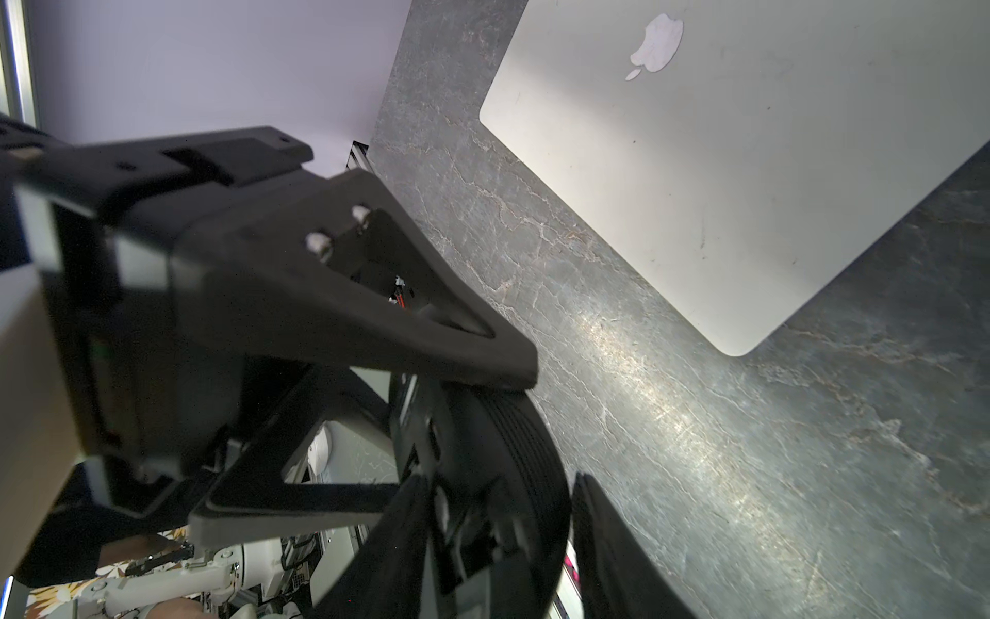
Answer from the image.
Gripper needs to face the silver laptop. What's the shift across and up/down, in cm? Right by 12.5 cm and up by 6.7 cm.
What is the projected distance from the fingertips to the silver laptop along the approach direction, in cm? 13.0 cm.
